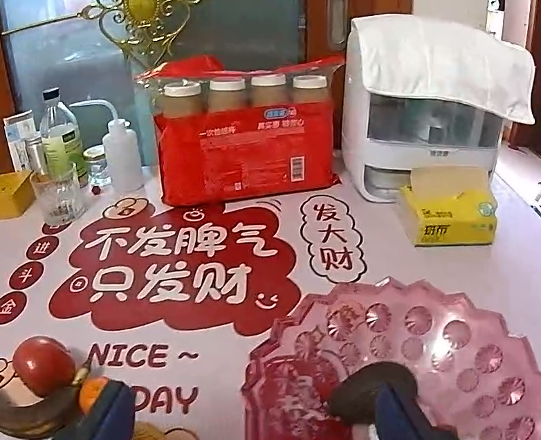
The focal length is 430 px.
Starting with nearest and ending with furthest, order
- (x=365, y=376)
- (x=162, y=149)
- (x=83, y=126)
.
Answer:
(x=365, y=376)
(x=162, y=149)
(x=83, y=126)

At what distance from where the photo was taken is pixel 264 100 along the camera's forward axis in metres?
0.637

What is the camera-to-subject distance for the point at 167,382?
0.392m

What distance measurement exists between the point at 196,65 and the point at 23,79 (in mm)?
413

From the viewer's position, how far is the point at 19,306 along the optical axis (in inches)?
18.90

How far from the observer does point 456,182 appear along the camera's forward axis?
1.917 feet

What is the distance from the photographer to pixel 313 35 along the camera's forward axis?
72.2cm

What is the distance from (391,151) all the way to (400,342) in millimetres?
312

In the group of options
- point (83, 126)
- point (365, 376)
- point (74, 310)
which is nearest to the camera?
point (365, 376)

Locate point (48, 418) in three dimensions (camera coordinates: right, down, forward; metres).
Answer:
(-0.204, 0.177, 0.316)

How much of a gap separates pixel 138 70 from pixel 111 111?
13.4 cm

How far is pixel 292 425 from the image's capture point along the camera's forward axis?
0.314 m

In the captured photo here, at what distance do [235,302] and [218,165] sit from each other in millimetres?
241

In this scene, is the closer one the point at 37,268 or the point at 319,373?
the point at 319,373

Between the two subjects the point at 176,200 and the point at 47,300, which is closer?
the point at 47,300

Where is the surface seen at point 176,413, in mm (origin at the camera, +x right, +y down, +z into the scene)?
(-88, 180, 361)

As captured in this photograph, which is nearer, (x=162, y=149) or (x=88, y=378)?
(x=88, y=378)

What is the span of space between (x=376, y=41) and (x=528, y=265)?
0.390 metres

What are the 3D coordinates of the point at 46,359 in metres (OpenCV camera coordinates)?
(-0.214, 0.128, 0.346)

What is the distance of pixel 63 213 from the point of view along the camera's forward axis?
63.9cm

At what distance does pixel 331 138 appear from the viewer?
683 mm

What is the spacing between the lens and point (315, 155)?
684 millimetres

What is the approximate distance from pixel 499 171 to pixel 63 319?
9.041 ft
